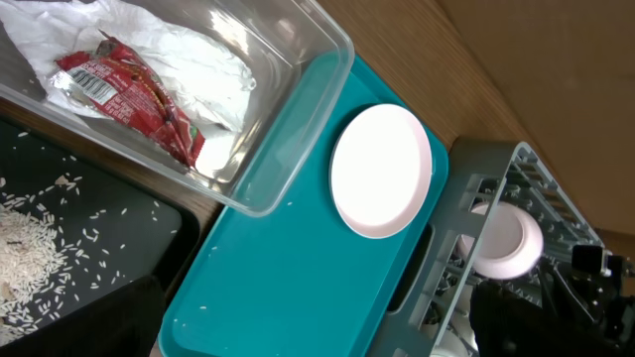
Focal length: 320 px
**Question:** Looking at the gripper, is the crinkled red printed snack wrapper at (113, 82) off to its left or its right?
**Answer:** Left

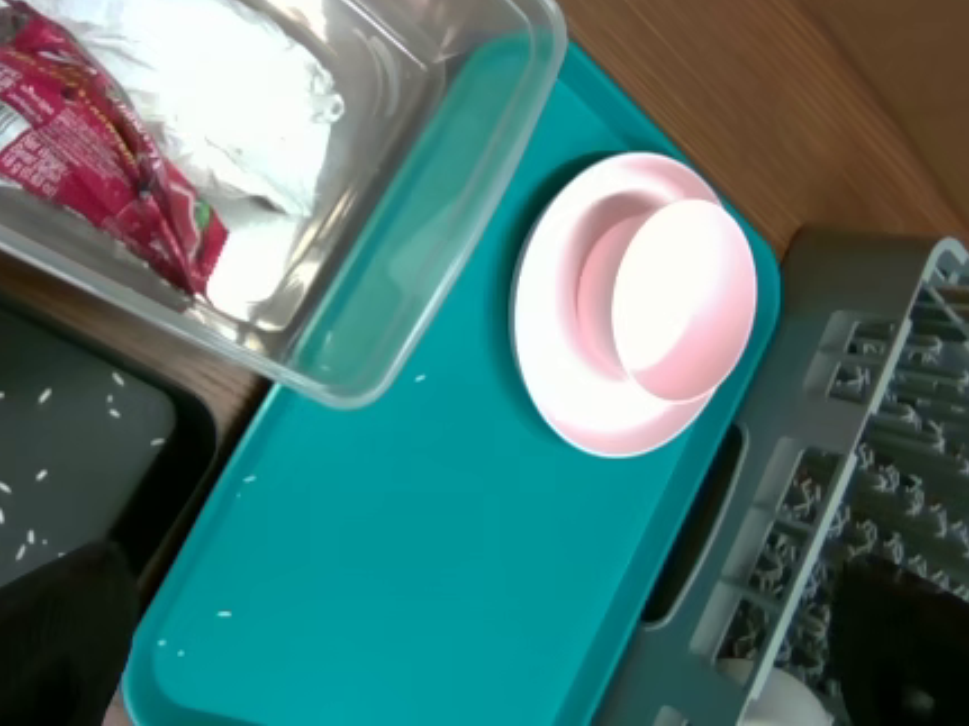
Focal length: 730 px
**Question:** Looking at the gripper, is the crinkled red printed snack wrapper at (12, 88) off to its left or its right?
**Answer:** Left

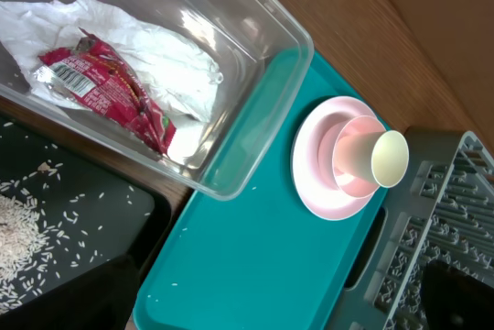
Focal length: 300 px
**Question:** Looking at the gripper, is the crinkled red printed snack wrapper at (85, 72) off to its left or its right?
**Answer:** Left

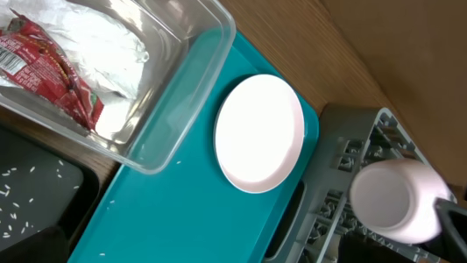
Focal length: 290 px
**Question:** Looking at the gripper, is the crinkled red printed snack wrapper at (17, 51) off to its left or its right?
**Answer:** Left

